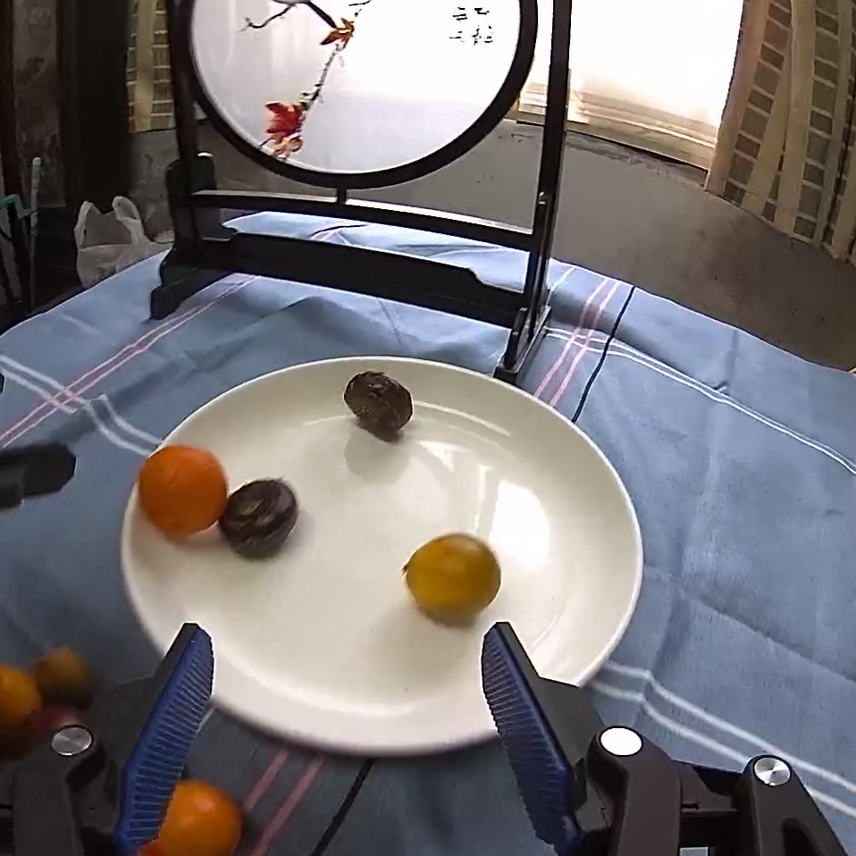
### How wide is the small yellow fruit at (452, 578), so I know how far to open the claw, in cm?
4.1 cm.

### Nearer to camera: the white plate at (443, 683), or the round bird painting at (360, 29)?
The white plate.

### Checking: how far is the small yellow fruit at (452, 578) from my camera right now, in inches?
8.9 in.

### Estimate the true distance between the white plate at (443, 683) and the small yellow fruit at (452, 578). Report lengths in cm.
4.5 cm.

